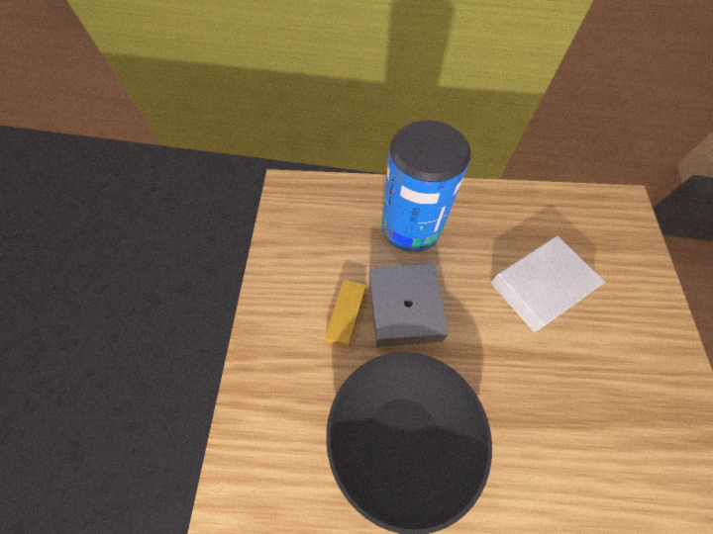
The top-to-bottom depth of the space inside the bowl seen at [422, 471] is 37 mm.
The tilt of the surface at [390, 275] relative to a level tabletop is 0 degrees.
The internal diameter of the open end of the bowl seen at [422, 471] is 118 mm.
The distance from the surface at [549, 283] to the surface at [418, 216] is 144 mm.
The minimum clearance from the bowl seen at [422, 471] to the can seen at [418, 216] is 116 mm.
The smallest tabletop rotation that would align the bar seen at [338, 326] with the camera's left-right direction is 75 degrees.
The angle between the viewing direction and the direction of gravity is 26 degrees.
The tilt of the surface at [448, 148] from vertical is 90 degrees.
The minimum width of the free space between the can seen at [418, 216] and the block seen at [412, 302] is 26 mm.
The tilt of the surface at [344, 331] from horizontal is 0 degrees.
